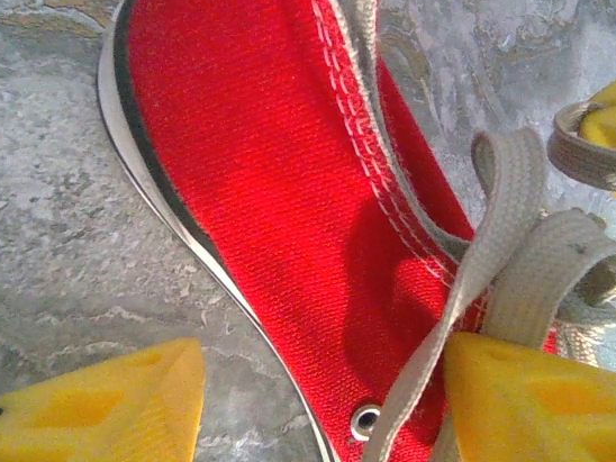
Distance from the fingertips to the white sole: 0.07 m.
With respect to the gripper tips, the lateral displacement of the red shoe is 0.01 m to the left.
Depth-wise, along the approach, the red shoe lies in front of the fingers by 0.01 m.
